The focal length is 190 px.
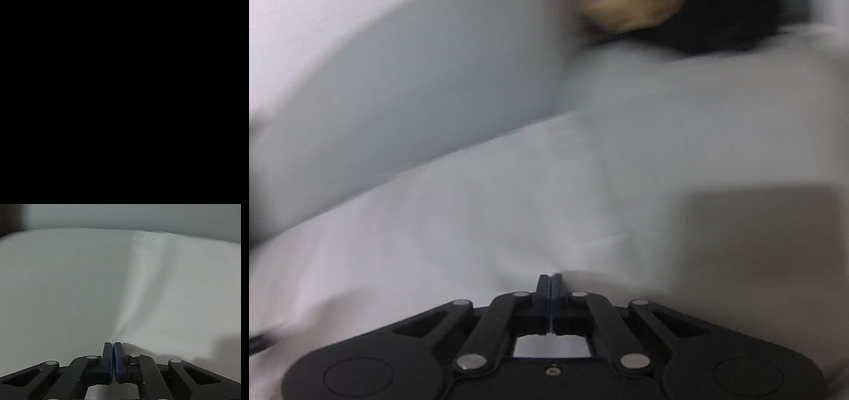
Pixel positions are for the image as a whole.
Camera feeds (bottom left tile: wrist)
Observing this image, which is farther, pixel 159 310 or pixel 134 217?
pixel 134 217

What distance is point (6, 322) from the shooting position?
0.588 ft

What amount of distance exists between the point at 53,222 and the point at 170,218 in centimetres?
27.2

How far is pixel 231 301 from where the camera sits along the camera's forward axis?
6.85 inches

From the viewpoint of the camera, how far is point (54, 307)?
0.189 metres

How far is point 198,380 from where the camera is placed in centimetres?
8.0

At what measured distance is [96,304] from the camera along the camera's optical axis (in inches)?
7.37

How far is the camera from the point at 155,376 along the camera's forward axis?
8.1cm

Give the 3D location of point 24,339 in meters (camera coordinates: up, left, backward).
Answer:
(-0.036, 0.091, -0.161)

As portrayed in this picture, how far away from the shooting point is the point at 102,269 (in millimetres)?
231

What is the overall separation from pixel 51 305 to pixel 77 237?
173mm

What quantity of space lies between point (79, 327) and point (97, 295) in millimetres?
44

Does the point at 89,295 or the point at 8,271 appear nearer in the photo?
the point at 89,295

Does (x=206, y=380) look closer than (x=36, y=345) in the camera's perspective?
Yes

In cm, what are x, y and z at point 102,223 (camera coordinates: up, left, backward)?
(16.1, 3.6, -36.6)

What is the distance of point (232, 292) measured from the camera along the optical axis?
18.4cm

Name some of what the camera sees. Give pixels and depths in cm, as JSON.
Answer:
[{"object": "pale white-grey cloth garment", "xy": [197, 287], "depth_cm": 19.4}]

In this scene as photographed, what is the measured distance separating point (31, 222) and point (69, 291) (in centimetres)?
35.9
